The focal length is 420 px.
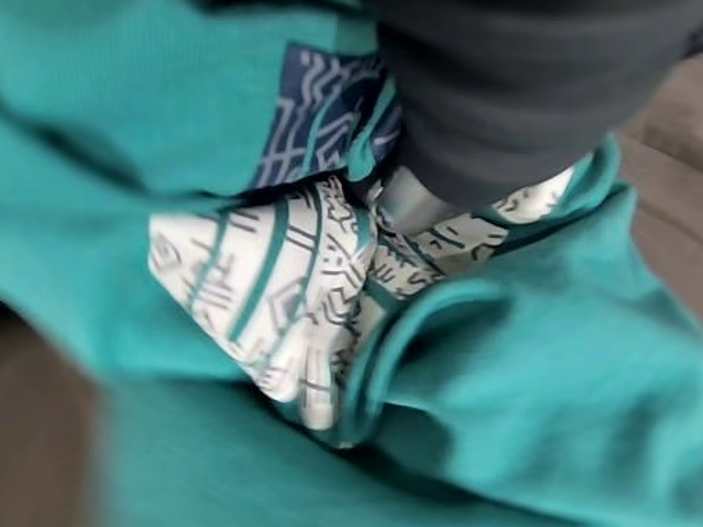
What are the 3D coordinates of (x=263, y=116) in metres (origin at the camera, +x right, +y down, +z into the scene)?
(-0.015, -0.025, 0.073)

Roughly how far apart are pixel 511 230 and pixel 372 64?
58mm

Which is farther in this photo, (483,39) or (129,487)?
(129,487)

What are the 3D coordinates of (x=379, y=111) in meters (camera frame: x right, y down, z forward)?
(0.006, -0.031, 0.086)

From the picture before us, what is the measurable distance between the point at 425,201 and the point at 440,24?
1.72 inches

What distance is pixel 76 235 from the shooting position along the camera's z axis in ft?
0.238

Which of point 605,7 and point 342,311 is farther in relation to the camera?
point 342,311

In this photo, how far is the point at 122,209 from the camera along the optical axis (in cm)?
7.1

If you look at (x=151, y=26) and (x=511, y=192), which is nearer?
(x=151, y=26)

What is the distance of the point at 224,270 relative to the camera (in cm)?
7.7

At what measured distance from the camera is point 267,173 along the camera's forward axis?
78 millimetres

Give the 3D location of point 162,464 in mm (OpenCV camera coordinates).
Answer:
(-44, 47, 95)

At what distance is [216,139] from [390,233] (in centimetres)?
5.1

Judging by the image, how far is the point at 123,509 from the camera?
0.097 m

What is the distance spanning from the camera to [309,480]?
9.3 cm

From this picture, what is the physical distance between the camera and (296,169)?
3.16 inches

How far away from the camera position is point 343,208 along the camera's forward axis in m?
0.088

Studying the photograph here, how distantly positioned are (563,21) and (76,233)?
3.17 inches

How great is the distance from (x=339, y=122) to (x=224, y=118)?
2.2 centimetres

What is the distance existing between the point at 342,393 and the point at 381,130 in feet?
0.190

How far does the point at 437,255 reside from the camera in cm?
11.1
